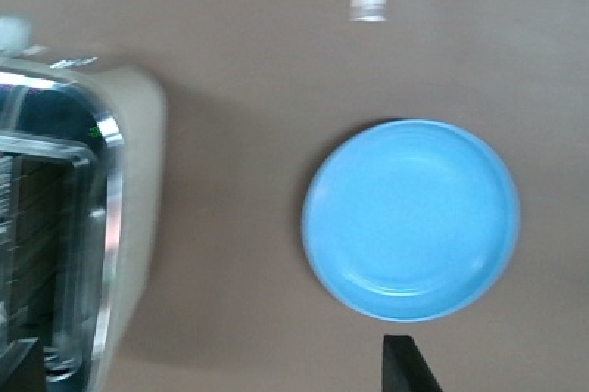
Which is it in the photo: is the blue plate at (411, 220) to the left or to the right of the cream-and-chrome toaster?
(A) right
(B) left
A
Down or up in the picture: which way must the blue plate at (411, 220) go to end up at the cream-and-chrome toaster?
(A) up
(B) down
A
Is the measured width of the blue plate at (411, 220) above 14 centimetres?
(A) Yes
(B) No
A
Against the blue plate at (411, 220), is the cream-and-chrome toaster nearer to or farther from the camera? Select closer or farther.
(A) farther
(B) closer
B
